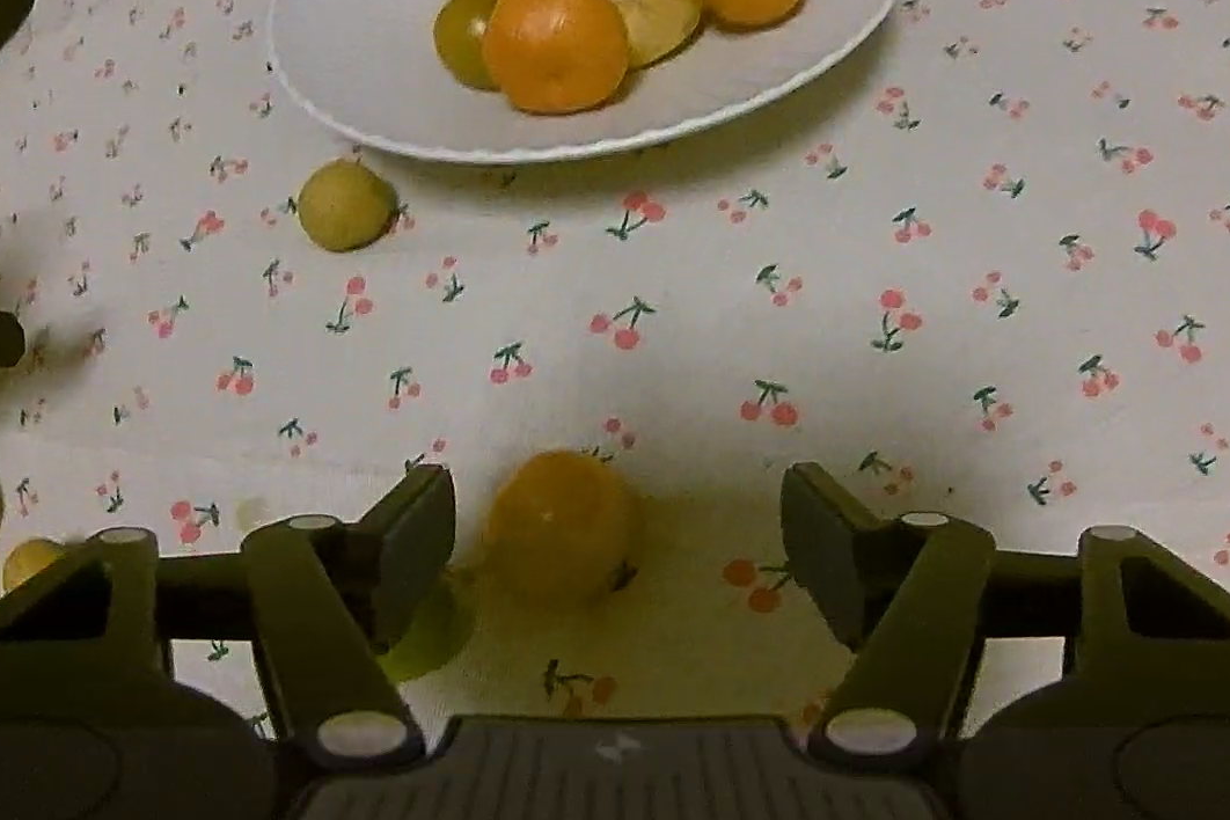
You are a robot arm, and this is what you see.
Imagine showing someone this image flipped left-to-right; which object would they see farther right, the small tan fruit at pixel [345, 205] or the orange fruit at pixel [558, 525]?
Answer:
the small tan fruit
To widen the gap between the small tan fruit at pixel [345, 205] and the orange fruit at pixel [558, 525] by nudging only the orange fruit at pixel [558, 525], which side of the orange fruit at pixel [558, 525] do you touch, left or right, in the camera's view?
Answer:
left
If a level laser beam moves upward across the image from its bottom, which of the small tan fruit at pixel [345, 205] or the orange fruit at pixel [558, 525] does it cross first?
Answer:
the orange fruit
